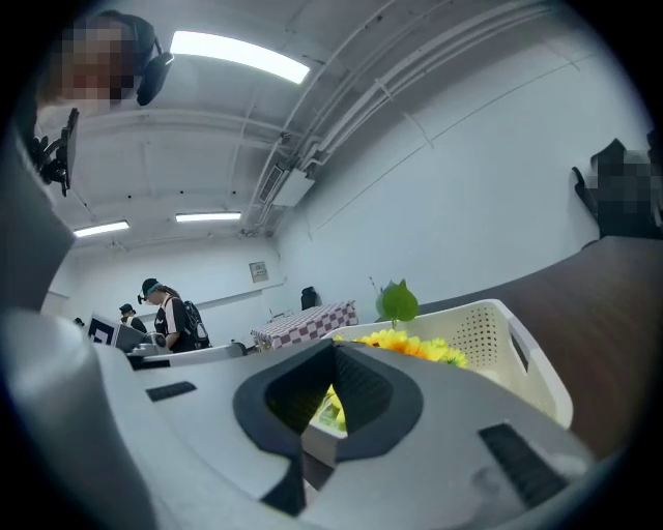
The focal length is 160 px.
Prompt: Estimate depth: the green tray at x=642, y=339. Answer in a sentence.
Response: This image doesn't seem to have a green tray in it.

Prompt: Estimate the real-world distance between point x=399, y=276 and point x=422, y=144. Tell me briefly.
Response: About 1.63 m.

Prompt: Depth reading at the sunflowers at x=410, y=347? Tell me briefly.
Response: Roughly 0.18 m.

